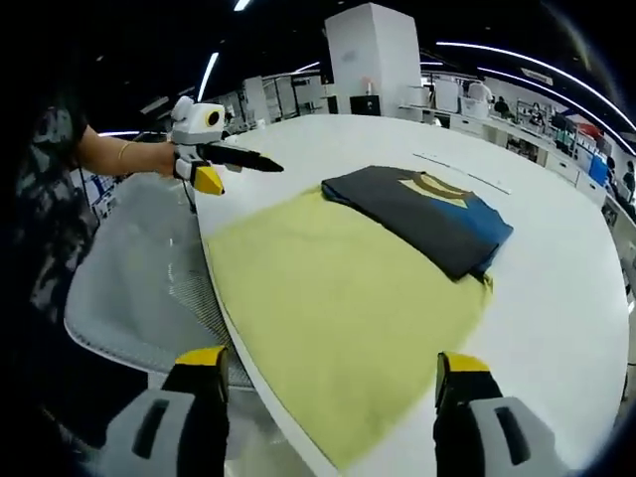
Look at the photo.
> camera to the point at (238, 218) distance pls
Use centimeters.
38 cm
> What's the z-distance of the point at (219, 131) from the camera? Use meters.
0.25 m
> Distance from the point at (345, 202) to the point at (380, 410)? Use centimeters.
30 cm
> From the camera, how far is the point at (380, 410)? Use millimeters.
129 mm
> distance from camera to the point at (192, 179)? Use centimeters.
22 cm
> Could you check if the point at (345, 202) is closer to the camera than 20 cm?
no
